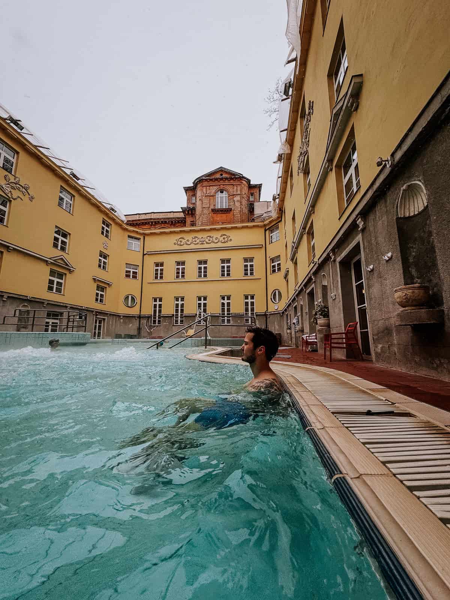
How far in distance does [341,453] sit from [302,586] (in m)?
0.55

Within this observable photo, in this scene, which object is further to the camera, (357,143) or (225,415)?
(357,143)

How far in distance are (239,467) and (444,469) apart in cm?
104

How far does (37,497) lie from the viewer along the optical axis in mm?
1372

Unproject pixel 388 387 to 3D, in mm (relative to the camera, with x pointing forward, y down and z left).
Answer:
(2805, 925, -1733)

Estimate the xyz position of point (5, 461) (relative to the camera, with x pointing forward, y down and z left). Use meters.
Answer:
(1.73, 1.06, 1.44)

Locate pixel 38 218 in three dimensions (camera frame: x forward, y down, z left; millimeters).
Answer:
(15523, -4789, 10933)

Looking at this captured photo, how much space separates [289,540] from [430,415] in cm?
134

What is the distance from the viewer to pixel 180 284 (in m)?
22.9

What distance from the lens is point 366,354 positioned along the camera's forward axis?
243 inches

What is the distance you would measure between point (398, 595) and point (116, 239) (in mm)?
24597

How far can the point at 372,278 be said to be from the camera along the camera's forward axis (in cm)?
495

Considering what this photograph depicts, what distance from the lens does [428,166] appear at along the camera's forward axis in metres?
3.27

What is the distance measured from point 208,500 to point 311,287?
32.3 ft

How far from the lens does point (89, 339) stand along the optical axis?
45.0ft

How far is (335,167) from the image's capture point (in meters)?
7.17

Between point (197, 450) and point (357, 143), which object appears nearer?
point (197, 450)

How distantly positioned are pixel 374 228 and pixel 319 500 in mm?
4753

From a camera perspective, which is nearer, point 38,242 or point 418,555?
point 418,555

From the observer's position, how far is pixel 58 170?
16.5 m

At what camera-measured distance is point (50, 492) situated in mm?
1416

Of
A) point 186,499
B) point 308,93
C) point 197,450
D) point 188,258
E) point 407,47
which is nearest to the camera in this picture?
point 186,499

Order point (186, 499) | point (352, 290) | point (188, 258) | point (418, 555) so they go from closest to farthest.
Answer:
point (418, 555)
point (186, 499)
point (352, 290)
point (188, 258)
